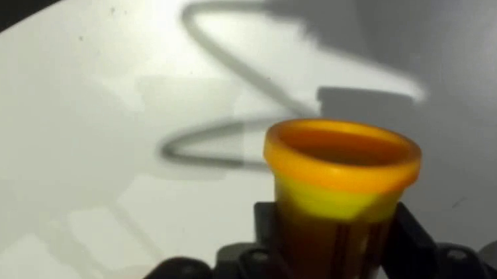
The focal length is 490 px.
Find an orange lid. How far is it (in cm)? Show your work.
Pixel: (368, 171)
Edge pixels: (265, 145), (419, 166)
Size in pixels = √((419 − 265)² + (166 − 145)²) = 155 px
True size ≈ 4.8 cm
Depth = focal length × true size / size in pixels = 490 × 4.8 / 155 = 15.2 cm
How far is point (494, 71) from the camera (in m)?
0.268
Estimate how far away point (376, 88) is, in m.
0.276
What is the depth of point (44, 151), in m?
0.301
